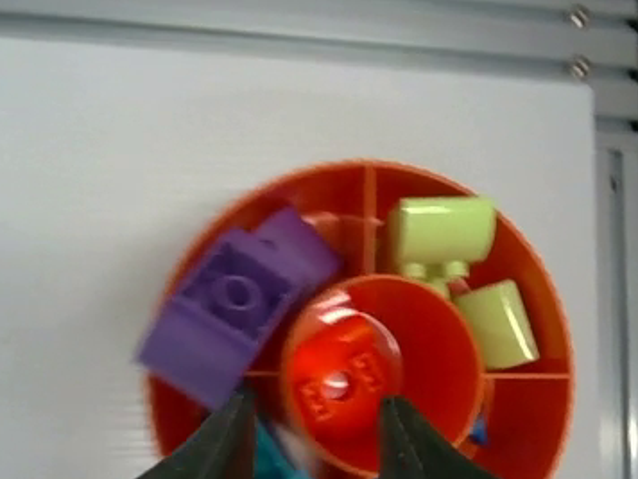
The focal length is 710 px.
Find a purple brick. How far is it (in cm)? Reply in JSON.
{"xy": [230, 307], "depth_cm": 22.3}
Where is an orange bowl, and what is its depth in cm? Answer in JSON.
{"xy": [543, 408], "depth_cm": 26.3}
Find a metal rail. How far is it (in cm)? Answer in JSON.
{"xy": [192, 13], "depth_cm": 35.5}
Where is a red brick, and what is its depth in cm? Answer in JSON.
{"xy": [343, 372], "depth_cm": 28.0}
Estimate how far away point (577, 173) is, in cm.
36.0
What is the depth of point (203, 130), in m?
0.33
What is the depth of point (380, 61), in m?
0.37
